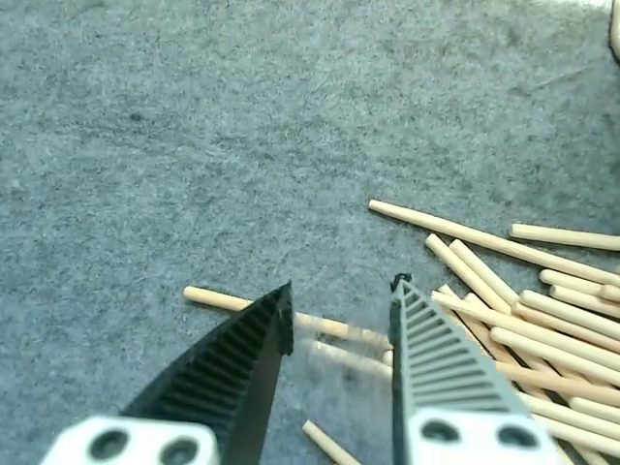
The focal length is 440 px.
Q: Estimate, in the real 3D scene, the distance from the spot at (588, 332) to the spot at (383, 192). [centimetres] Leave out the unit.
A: 9.5
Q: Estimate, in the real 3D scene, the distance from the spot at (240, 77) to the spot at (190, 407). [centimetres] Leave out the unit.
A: 15.8
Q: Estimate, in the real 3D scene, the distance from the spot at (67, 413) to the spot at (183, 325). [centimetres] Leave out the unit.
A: 5.9
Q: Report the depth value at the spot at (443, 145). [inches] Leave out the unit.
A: 7.5
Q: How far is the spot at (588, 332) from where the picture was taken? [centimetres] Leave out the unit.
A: 16.5
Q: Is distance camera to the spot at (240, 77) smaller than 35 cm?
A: Yes
